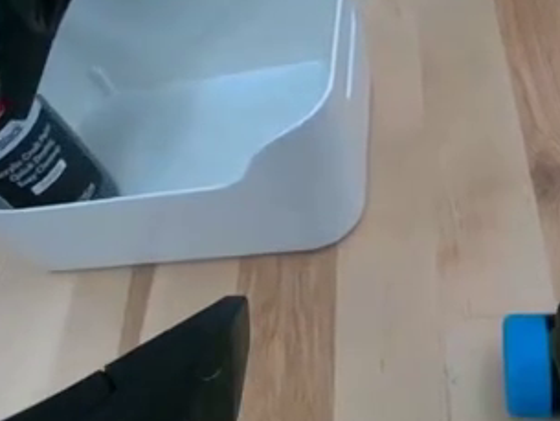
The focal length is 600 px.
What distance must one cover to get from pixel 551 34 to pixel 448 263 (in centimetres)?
14.2

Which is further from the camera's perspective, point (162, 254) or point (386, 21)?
point (386, 21)

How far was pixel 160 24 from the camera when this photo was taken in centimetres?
33.9

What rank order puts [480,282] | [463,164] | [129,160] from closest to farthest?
[480,282] < [463,164] < [129,160]

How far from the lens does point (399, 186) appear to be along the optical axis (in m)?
0.271

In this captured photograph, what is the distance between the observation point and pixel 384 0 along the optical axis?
13.82 inches

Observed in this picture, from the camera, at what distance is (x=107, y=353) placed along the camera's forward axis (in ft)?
0.899

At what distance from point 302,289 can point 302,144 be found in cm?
7.3

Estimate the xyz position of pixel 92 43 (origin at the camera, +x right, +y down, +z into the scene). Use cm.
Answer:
(-10.3, -9.3, 35.0)

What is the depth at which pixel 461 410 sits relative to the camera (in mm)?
206

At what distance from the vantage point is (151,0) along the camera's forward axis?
33.0 centimetres

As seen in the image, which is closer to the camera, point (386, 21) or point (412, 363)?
point (412, 363)

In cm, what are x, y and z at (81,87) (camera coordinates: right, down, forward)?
(-11.1, -7.0, 35.7)

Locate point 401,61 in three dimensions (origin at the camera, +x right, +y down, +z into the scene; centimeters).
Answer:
(6.6, -8.0, 31.8)

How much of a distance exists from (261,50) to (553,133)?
162 millimetres

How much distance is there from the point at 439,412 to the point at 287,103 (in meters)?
0.182

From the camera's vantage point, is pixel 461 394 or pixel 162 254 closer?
pixel 461 394

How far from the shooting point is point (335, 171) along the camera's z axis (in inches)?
9.20

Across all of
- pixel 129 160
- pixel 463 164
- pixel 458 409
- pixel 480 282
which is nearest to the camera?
pixel 458 409

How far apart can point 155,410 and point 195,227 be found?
0.628 feet

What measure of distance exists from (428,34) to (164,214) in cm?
17.6

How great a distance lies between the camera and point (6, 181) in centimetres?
26.3

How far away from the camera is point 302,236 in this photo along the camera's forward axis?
0.257 m
